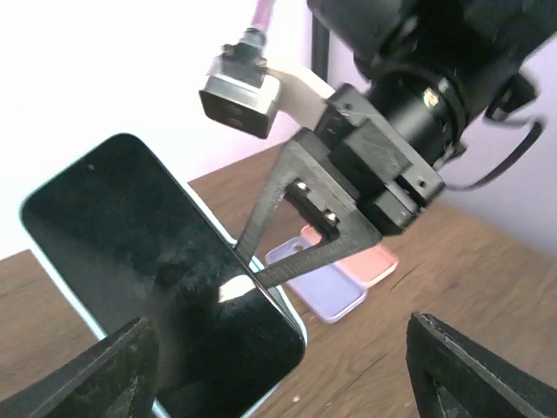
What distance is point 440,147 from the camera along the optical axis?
0.179m

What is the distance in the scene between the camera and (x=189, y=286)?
155mm

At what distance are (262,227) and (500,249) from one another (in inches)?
20.16

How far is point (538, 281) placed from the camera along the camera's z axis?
18.88 inches

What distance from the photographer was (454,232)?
566mm

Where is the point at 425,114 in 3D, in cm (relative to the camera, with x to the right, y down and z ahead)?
(7.1, -4.8, 16.7)

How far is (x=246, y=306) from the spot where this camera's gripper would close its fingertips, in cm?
6.3

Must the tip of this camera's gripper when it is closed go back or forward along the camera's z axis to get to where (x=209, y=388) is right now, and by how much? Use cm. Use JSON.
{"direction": "forward", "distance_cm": 5.2}

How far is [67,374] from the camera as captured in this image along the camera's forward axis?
6.2cm

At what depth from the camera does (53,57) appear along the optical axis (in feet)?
1.558

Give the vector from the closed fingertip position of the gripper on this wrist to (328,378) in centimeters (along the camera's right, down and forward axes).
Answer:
(5.2, 15.4, 28.9)

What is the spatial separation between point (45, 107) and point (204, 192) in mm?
294

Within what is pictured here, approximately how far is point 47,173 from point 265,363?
0.553m

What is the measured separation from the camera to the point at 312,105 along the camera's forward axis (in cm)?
17.6

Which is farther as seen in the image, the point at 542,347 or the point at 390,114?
the point at 542,347

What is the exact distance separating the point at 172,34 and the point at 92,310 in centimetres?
54.5

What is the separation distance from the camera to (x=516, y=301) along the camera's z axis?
455mm

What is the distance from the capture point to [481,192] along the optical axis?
0.622 metres

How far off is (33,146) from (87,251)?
474 mm

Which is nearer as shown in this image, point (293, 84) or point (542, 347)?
point (293, 84)

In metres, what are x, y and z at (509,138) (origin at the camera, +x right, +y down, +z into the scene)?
(0.373, -0.120, 0.552)

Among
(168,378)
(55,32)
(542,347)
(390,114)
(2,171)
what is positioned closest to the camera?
(168,378)

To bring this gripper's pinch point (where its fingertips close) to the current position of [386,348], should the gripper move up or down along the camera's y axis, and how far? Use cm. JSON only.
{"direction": "down", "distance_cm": 13.1}

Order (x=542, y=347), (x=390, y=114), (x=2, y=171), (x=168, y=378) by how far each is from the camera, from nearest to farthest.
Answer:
1. (x=168, y=378)
2. (x=390, y=114)
3. (x=542, y=347)
4. (x=2, y=171)

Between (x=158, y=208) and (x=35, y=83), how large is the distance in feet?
1.527

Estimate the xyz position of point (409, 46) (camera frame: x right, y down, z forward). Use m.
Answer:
(0.069, -0.090, 0.183)

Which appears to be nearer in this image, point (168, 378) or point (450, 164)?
point (168, 378)
